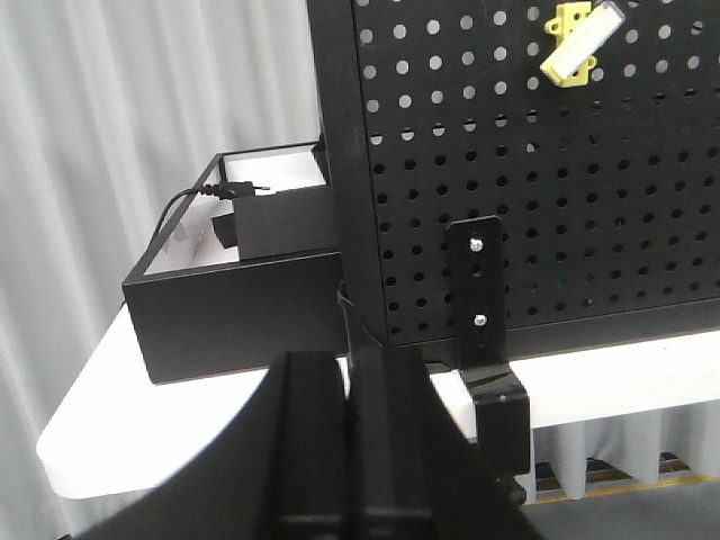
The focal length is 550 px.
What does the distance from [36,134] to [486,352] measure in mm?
907

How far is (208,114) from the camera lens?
3.331ft

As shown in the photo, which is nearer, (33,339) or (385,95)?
(385,95)

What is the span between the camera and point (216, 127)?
3.388 ft

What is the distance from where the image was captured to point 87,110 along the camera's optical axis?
100.5cm

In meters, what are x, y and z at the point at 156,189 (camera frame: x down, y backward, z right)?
(-0.105, -1.020, -0.347)

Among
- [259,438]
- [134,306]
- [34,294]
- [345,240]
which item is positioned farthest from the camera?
[34,294]

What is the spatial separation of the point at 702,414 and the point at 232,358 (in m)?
1.224

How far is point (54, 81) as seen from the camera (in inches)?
37.86

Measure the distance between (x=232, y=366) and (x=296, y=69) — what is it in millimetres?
756

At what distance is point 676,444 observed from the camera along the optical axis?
128.5cm

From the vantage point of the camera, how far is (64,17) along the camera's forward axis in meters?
0.945

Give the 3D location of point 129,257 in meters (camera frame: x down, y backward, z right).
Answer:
(0.019, -1.103, -0.428)

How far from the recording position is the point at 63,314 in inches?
44.27

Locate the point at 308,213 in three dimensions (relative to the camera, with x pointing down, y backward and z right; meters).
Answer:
(-0.021, -0.349, -0.024)

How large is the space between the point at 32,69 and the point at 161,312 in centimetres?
79.6

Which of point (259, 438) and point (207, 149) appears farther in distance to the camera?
point (207, 149)

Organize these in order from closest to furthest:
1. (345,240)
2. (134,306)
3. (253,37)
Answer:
(345,240)
(134,306)
(253,37)

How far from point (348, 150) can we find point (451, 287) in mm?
96

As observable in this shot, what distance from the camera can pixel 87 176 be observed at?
102.4 centimetres

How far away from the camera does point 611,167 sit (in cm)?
29.4

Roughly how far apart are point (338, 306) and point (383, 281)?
51 mm

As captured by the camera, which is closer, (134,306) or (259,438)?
(259,438)
